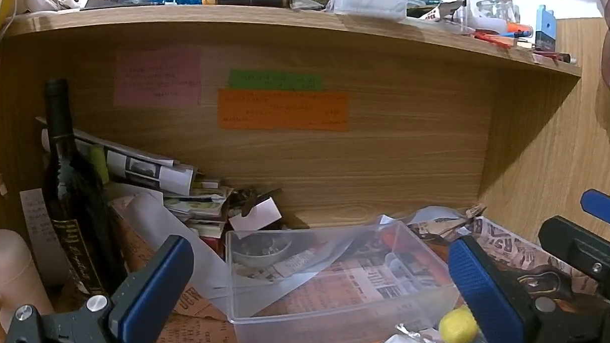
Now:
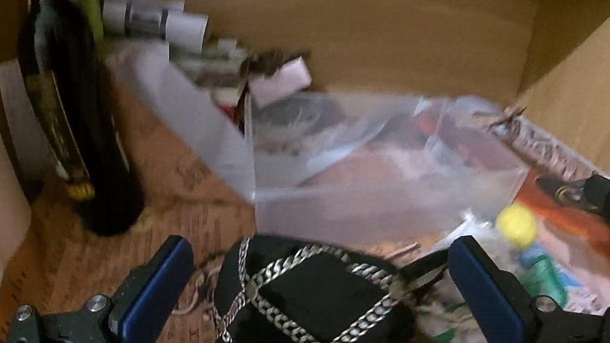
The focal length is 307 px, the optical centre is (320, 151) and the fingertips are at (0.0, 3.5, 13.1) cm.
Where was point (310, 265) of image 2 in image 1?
out of view
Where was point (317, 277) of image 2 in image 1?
out of view
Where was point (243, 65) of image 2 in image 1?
[223, 205]
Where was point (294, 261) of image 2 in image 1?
out of view
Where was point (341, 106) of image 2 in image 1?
[309, 234]
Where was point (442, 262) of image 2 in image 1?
out of view
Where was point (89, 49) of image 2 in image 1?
[101, 199]
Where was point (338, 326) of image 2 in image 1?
out of view
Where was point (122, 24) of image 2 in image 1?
[123, 170]
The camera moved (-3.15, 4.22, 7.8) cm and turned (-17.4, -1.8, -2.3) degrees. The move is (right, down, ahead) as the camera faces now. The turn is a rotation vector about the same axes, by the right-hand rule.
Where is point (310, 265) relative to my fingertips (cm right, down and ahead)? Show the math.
Match in image 1: out of view, so can't triangulate
Depth ≈ 13.3 cm
Right of the camera ≈ -0.4 cm
Down from the camera ≈ 5.2 cm
From the fingertips = (right, down, depth) - fingertips = (-0.4, 5.2, 13.3) - (0.0, 3.5, 13.1) = (-0.4, 1.7, 0.2) cm
If I closed now, would that point be between the fingertips? maybe
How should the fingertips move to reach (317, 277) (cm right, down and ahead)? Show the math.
Match in image 1: out of view, so can't triangulate
Depth ≈ 13.1 cm
Right of the camera ≈ -0.1 cm
Down from the camera ≈ 5.8 cm
From the fingertips = (right, down, depth) - fingertips = (-0.1, 5.8, 13.1) - (0.0, 3.5, 13.1) = (-0.1, 2.3, 0.0) cm
If I closed now, would that point be between the fingertips? no
